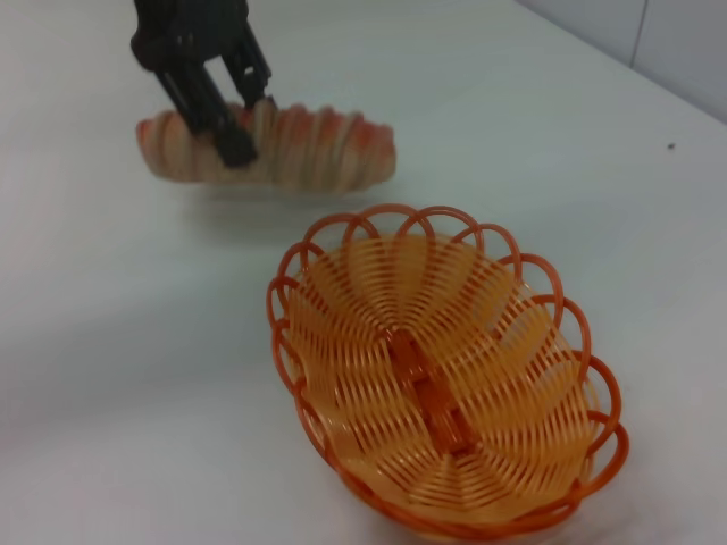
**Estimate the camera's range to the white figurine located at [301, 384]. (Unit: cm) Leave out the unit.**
not in this picture

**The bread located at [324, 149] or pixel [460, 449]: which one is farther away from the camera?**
bread located at [324, 149]

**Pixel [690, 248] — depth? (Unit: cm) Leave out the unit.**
38.6

